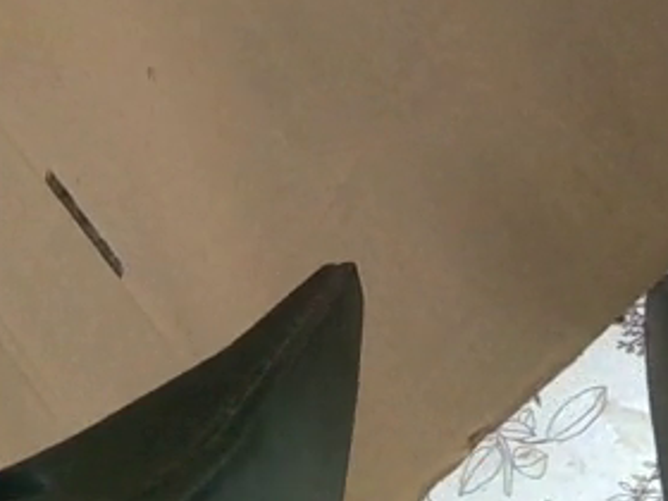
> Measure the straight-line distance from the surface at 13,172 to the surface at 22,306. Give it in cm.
3.6
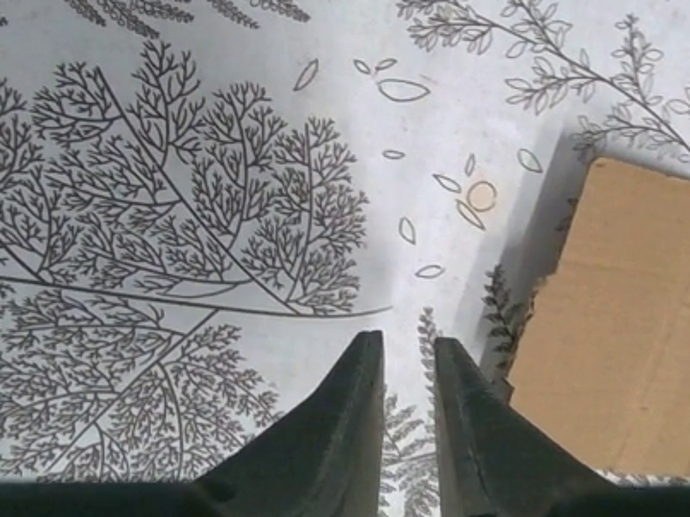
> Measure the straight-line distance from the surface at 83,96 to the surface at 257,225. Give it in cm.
4.2
